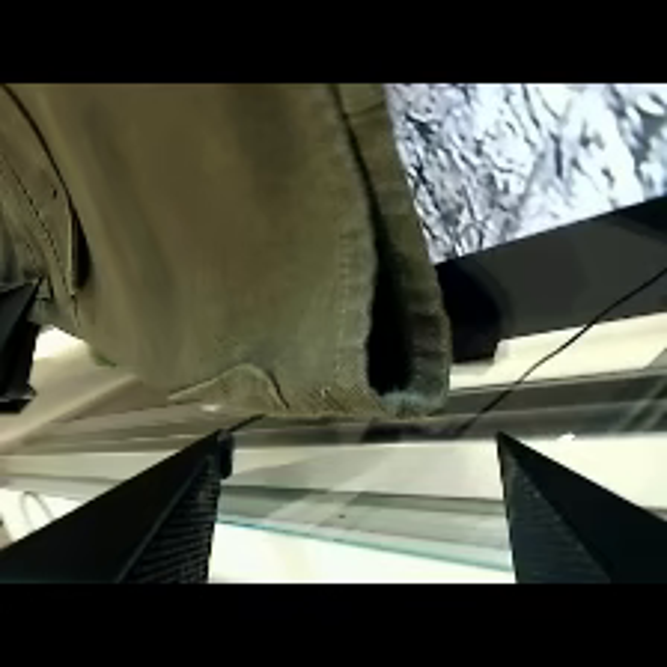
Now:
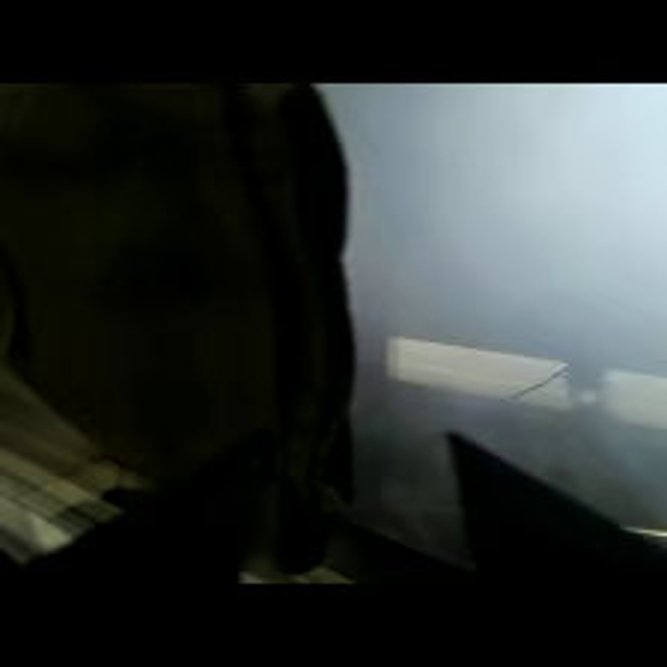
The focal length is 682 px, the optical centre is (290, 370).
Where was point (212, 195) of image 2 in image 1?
out of view
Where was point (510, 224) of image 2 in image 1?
out of view
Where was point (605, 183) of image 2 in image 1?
out of view
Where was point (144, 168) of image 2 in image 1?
out of view
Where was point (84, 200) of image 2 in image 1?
out of view
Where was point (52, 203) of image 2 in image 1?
out of view
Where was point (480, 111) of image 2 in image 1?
out of view
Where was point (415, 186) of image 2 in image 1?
out of view
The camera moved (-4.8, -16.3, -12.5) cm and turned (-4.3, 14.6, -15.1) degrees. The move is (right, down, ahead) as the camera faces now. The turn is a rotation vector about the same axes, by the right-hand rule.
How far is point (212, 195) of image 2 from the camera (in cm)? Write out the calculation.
In image 1: out of view, so can't triangulate
Depth ~ 34.0 cm
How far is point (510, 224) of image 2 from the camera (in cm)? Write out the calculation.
In image 1: out of view, so can't triangulate
Depth ~ 27.1 cm
